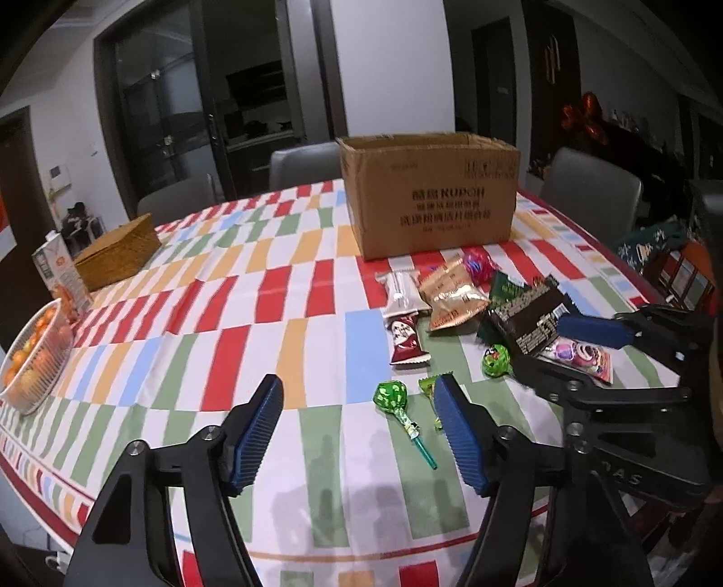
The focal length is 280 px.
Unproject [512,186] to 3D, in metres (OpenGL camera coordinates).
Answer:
(0.211, 0.165, -0.312)

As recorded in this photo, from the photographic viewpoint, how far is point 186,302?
1.152 ft

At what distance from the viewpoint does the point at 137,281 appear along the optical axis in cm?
44.0

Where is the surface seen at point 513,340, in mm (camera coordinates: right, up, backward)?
(131, -28, -208)

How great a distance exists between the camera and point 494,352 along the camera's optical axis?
0.206m

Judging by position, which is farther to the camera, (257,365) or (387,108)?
(387,108)

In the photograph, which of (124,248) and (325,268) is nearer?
(325,268)

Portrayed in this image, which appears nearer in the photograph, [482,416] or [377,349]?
[482,416]

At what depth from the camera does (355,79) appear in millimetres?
1052

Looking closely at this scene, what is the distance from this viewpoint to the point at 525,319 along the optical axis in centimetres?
21.7

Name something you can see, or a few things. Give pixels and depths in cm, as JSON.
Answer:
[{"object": "open cardboard box", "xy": [429, 194], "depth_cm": 31.3}, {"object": "gold packet", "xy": [452, 298], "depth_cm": 24.3}, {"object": "green lollipop", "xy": [391, 395], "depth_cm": 19.2}, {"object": "white packet", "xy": [402, 294], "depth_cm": 27.5}, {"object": "dark red packet", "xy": [407, 343], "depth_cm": 23.1}, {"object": "striped tablecloth", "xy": [226, 316], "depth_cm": 31.5}]

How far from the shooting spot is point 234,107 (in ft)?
8.617

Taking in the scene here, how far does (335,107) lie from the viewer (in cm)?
115.1

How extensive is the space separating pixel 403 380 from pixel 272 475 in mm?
131

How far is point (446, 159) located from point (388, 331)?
0.212m

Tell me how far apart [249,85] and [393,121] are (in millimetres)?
2672

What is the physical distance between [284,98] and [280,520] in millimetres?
3788

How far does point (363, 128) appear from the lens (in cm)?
123.8
